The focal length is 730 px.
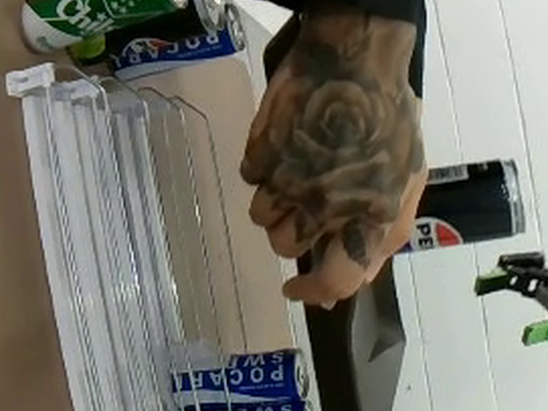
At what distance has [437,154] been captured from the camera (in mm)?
2044

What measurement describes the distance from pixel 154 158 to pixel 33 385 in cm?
33.7

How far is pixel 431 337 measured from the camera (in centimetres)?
203.1

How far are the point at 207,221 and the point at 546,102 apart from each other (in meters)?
1.387

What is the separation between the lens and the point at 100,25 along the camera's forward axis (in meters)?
0.553

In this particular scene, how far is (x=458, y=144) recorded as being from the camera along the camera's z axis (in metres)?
2.030

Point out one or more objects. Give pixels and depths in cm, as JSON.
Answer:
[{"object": "rack", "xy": [92, 219], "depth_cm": 62.2}]

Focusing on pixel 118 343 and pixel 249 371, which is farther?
pixel 249 371

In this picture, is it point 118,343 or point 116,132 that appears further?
point 116,132

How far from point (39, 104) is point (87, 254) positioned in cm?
13.2

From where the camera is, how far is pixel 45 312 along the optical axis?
53.9 centimetres

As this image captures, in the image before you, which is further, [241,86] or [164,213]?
[241,86]

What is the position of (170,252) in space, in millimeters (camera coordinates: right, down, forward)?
(-111, 49, 785)

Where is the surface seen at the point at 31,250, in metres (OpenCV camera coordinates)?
(-0.184, 0.030, 0.537)

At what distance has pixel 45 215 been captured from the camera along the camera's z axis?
554mm

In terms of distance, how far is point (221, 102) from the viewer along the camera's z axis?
3.431 ft

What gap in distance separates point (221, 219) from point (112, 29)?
17.19 inches

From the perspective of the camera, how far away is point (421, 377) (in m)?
2.036
